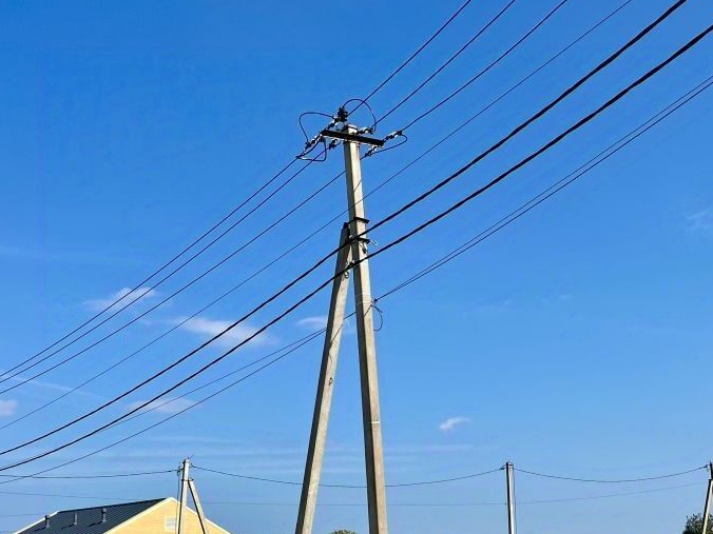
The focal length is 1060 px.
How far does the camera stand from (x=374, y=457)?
564 inches

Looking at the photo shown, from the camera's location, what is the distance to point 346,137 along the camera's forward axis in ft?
54.2

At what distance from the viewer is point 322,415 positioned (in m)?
15.7

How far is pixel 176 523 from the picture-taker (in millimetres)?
47987

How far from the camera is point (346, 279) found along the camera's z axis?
15.7 metres

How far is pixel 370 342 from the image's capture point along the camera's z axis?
15.1m
